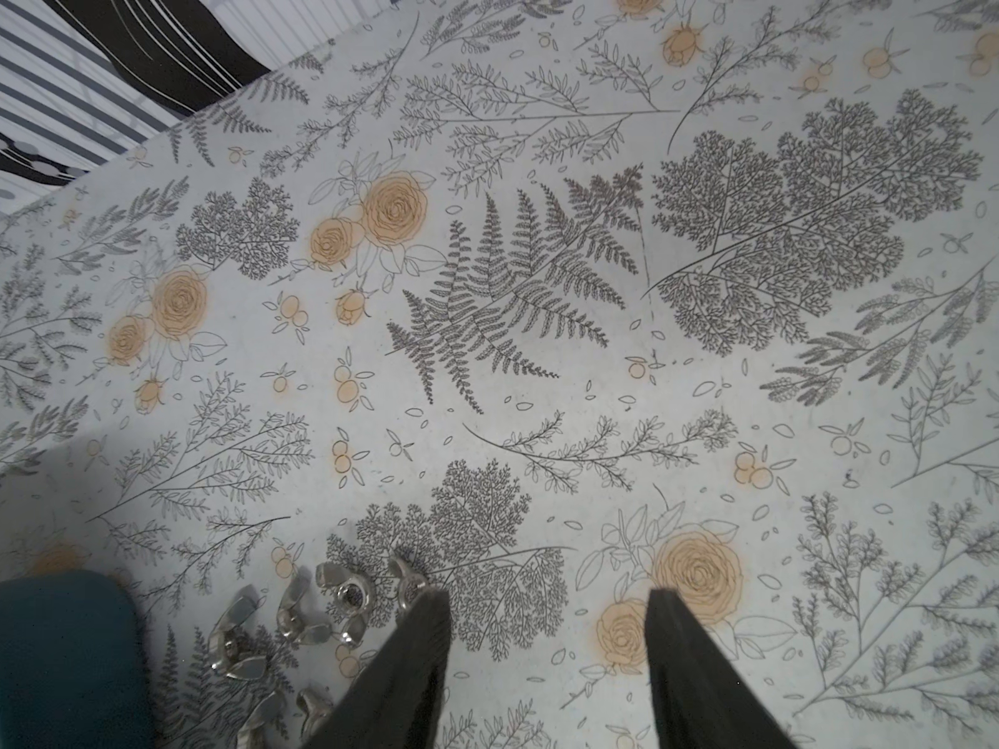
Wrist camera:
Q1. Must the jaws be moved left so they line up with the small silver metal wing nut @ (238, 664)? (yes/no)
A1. Yes

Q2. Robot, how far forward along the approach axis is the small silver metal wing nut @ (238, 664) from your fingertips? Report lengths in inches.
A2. About 2.6 in

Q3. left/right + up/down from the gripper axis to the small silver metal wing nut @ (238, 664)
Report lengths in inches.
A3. Left: 6.2 in, then down: 5.1 in

